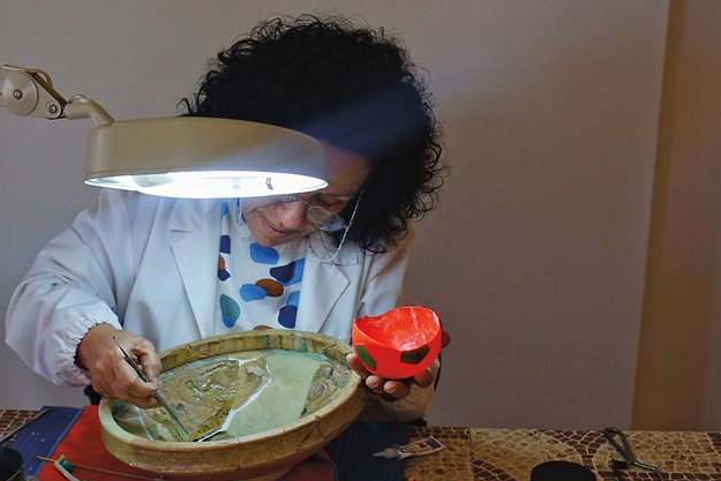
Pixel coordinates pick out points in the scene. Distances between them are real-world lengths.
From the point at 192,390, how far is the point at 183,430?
12 cm

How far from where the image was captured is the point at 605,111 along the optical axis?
2.49m

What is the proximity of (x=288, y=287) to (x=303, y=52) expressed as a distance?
628 mm

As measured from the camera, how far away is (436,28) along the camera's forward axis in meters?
2.42

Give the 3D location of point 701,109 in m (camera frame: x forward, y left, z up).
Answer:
(2.55, -1.07, 0.41)

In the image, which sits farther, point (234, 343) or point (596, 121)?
point (596, 121)

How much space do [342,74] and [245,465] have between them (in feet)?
2.93

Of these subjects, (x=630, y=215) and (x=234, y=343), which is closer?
(x=234, y=343)

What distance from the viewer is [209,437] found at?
1.50 m

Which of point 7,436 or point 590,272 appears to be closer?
point 7,436

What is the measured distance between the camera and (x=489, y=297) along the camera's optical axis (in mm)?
2648

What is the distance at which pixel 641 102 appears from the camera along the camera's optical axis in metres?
2.47

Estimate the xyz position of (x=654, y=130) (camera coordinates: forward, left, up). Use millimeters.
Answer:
(2494, -910, 339)

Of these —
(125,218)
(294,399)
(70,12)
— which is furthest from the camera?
(70,12)

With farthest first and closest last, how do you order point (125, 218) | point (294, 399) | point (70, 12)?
point (70, 12), point (125, 218), point (294, 399)

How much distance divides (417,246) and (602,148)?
25.9 inches

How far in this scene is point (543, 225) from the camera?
2.58 meters

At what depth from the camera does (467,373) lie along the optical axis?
2727 millimetres

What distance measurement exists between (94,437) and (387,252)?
2.91 feet

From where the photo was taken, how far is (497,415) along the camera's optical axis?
2780 millimetres

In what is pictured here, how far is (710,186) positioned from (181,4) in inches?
70.9

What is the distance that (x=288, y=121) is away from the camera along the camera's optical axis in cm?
169

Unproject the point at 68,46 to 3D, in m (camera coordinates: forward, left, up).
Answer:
(2.44, 0.95, 0.63)
